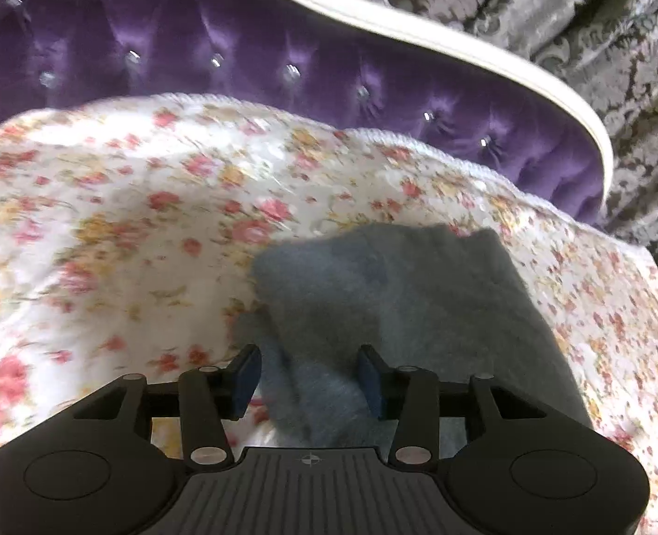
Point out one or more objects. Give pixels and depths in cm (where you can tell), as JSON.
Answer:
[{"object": "purple tufted headboard", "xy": [174, 47], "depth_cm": 29.9}, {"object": "small grey-blue knitted garment", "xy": [415, 299]}, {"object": "floral bedspread", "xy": [104, 223], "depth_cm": 19.8}]

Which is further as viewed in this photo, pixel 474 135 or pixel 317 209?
pixel 474 135

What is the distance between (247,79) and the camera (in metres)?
0.356

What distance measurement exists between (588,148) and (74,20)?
2.508 feet

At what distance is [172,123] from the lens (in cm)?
26.9

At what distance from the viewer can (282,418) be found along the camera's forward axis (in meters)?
0.151

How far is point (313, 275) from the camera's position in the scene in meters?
0.205

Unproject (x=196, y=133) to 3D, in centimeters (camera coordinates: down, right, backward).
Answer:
(-11.8, -11.5, -27.4)

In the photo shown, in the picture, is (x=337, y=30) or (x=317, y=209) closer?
(x=317, y=209)

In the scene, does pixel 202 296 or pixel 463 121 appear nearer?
pixel 202 296

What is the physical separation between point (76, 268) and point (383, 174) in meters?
0.281

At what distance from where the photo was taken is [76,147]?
0.238 m

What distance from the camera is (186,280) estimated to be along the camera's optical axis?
7.62 inches

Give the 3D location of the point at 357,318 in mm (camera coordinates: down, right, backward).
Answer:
(28, 16, -187)

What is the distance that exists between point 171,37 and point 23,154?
0.654 feet

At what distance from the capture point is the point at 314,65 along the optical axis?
1.191 feet

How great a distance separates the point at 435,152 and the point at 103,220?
39.4 cm

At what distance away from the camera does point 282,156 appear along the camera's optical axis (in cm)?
30.0
